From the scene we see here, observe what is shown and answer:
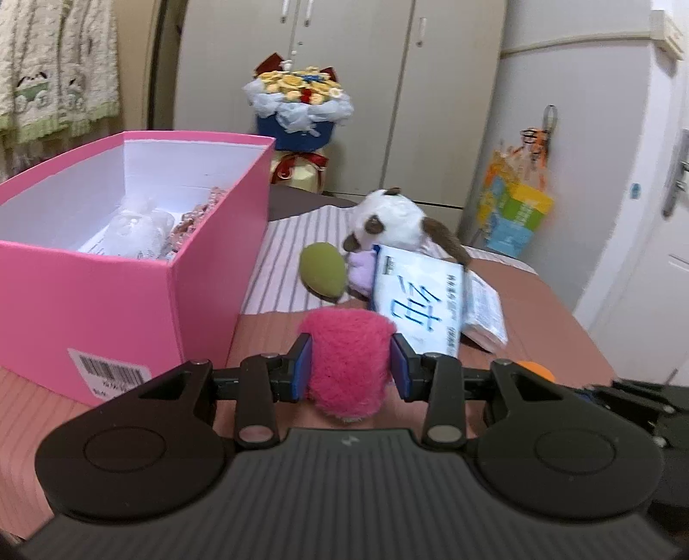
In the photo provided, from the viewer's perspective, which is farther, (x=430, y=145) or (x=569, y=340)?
(x=430, y=145)

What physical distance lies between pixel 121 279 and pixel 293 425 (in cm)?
12.3

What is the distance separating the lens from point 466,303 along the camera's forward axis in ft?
0.820

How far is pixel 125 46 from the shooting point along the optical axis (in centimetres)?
69.8

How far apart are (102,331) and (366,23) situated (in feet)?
3.347

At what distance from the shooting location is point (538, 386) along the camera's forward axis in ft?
0.246

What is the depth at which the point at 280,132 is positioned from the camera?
0.681m

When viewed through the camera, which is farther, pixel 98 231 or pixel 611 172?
pixel 611 172

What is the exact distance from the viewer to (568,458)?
0.041 m

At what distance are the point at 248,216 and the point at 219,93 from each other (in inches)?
32.08

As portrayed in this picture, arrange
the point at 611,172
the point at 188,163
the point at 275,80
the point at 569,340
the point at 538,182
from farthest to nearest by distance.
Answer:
1. the point at 538,182
2. the point at 275,80
3. the point at 611,172
4. the point at 188,163
5. the point at 569,340

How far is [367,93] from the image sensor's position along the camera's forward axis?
2.903 feet

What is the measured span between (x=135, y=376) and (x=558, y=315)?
0.410 meters

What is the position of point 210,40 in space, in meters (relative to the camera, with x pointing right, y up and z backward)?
(-0.408, 0.668, -0.715)

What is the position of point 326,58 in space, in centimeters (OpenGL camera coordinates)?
(-6.4, 61.4, -81.0)

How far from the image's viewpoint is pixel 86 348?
0.339 feet

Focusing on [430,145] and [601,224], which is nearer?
[601,224]

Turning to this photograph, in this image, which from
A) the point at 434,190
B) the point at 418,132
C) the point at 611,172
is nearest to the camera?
the point at 611,172

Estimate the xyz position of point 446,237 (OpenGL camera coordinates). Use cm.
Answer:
(8.8, 2.6, -27.8)

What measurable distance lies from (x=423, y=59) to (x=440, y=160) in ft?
1.167

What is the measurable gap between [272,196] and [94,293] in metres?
0.402

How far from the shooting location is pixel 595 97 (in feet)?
1.637

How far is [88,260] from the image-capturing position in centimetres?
8.3
